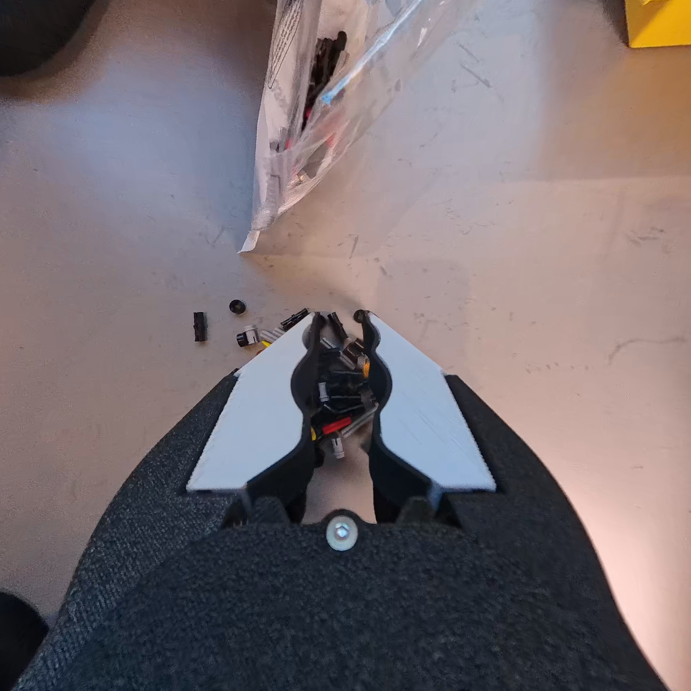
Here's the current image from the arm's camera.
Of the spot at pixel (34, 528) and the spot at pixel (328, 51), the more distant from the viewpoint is the spot at pixel (34, 528).
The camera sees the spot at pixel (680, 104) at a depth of 163 mm.
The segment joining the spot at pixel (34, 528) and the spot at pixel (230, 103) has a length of 259 mm.
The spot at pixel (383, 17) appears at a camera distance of 153 mm.
